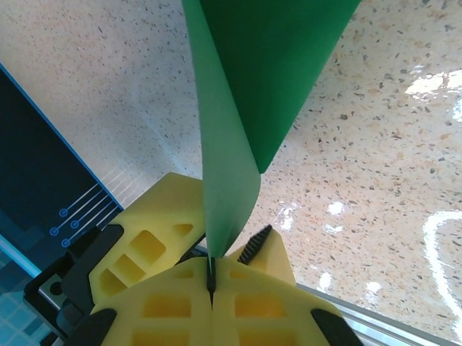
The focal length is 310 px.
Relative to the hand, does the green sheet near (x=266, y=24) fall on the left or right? Right.
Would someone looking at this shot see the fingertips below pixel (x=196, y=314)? No.
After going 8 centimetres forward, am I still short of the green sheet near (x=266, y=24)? No.
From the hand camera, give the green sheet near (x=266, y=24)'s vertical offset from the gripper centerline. Up by 6.6 centimetres.
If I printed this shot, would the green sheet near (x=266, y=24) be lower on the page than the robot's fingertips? No.
